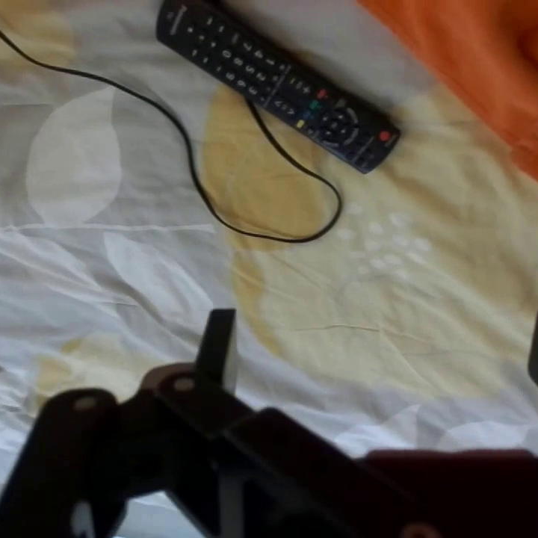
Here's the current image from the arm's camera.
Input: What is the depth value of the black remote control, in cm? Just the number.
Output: 45.2
